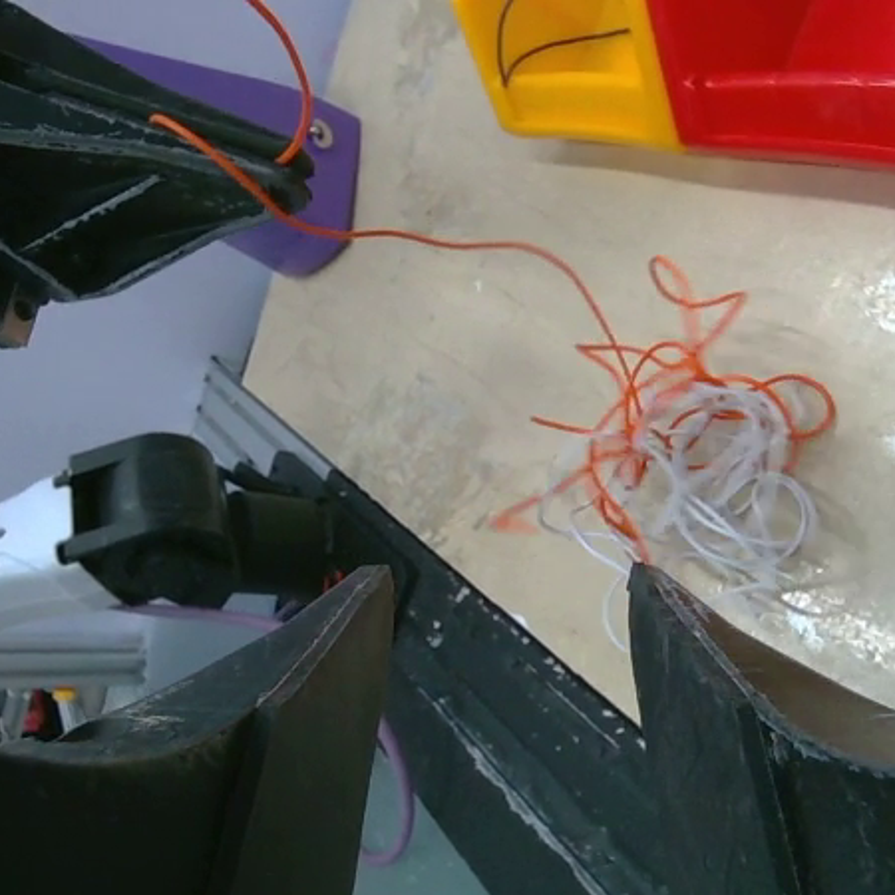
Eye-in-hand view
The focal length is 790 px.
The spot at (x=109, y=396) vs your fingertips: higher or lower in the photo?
The spot at (x=109, y=396) is higher in the photo.
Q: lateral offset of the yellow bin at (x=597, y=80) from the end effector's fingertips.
It's 3 centimeters to the right.
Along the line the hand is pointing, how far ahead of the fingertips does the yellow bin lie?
The yellow bin: 24 centimeters.
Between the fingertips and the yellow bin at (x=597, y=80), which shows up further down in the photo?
The fingertips are further down in the photo.
